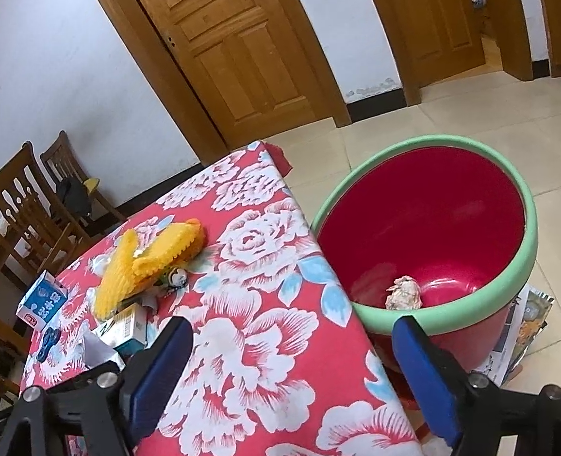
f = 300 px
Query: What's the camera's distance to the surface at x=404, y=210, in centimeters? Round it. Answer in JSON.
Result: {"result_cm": 39}
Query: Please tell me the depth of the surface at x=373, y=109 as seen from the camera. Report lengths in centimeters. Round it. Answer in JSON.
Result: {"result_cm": 158}
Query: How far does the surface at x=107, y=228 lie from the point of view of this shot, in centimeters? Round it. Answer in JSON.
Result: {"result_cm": 228}
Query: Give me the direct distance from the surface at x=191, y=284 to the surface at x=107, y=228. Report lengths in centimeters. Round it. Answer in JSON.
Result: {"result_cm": 244}
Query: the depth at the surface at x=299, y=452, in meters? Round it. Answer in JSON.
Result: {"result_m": 0.14}
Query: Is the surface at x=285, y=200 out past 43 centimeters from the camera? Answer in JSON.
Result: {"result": false}
